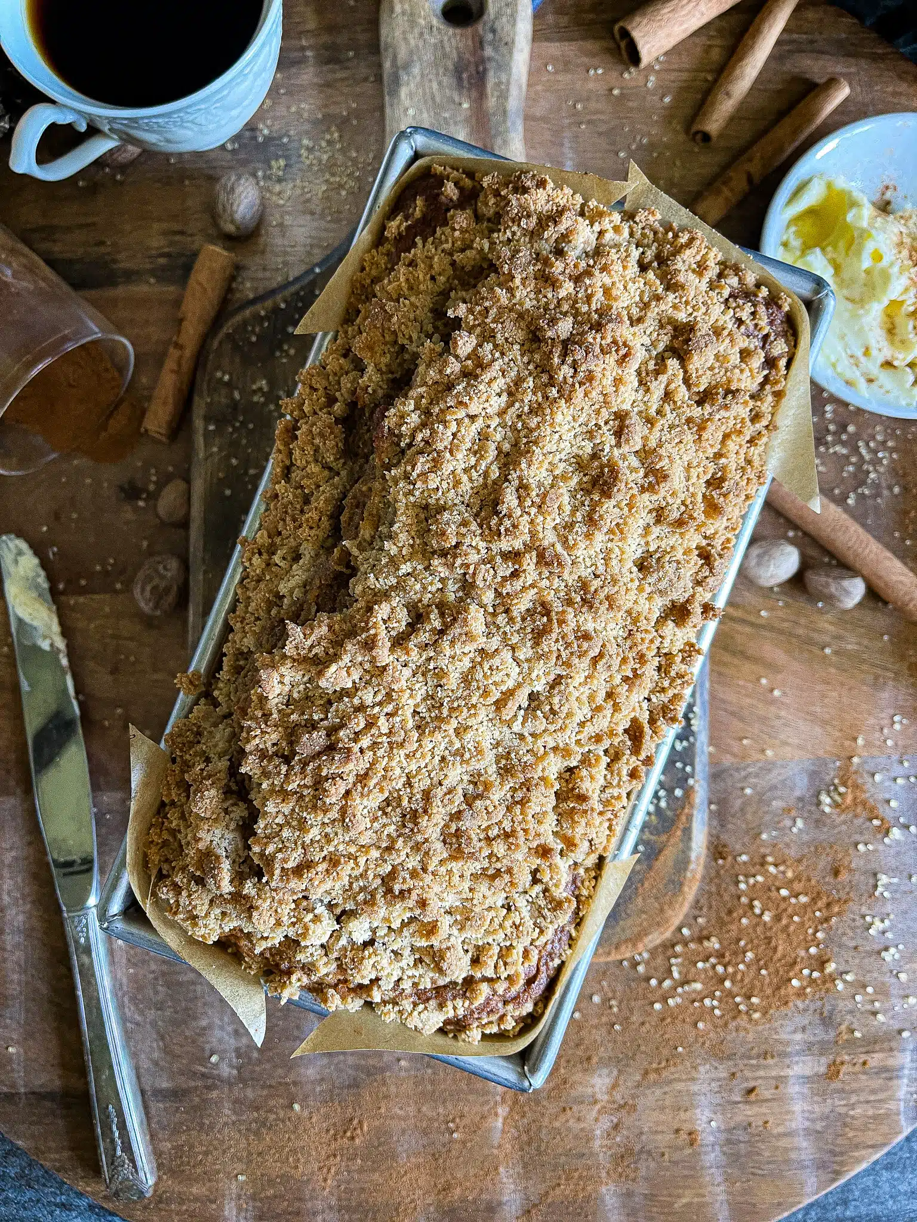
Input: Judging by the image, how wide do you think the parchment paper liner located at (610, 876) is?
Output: 15.7 cm.
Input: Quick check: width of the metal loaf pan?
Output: 13.8 cm.
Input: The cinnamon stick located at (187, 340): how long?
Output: 6.6 cm.
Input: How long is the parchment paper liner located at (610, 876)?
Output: 25.1 cm.
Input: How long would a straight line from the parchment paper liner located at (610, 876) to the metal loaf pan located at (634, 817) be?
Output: 2.0 cm.
